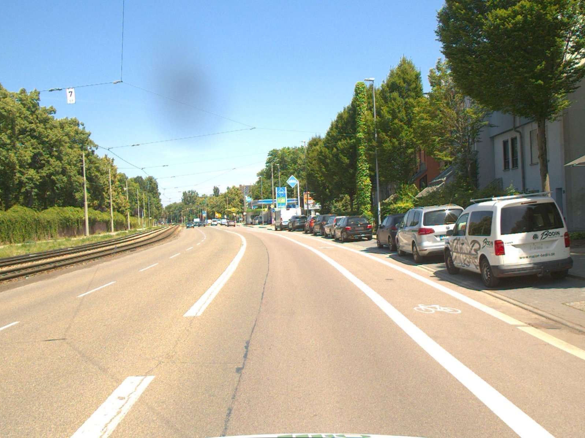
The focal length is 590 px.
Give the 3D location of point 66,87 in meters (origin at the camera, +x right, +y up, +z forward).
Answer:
(-7.56, 4.20, 19.72)

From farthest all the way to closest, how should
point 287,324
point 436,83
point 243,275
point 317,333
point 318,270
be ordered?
point 436,83 → point 318,270 → point 243,275 → point 287,324 → point 317,333

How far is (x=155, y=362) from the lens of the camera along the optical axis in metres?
6.49

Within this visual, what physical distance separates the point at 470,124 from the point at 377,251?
8.08m

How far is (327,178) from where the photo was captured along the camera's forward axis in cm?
5906

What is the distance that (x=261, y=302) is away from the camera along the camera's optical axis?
1074cm

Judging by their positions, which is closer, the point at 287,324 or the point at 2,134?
the point at 287,324

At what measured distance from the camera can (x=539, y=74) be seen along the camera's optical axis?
19513 mm

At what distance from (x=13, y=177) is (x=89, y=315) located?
50.5m

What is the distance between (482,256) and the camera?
43.7 feet

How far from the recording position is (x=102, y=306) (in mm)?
11499

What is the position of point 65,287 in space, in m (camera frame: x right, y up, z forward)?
(-6.14, -1.78, 16.02)

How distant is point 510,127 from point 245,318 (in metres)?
24.2

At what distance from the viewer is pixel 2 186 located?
56.8 m

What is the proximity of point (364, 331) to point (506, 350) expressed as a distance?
190 cm

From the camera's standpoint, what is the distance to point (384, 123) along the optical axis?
3887 centimetres

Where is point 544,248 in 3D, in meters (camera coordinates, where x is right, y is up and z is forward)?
(5.24, -0.58, 12.30)

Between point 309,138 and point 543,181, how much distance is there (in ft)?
155

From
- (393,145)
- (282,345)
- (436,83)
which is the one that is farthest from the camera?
(393,145)

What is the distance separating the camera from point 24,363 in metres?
6.95

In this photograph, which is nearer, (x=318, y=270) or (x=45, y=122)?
(x=318, y=270)

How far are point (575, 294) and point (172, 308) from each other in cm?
735

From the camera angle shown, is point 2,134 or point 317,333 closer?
point 317,333
